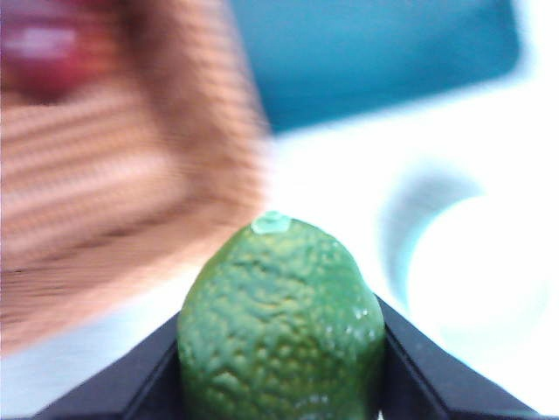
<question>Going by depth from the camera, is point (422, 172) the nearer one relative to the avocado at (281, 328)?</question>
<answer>no</answer>
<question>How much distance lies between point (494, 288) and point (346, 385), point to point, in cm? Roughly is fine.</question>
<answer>approx. 31 cm</answer>
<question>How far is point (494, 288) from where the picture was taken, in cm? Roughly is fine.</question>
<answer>approx. 34 cm</answer>
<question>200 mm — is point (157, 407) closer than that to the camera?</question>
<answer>yes</answer>
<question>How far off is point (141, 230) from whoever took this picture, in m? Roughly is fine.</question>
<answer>approx. 0.26 m</answer>
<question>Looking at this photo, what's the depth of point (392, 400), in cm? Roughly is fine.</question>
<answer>approx. 9 cm</answer>
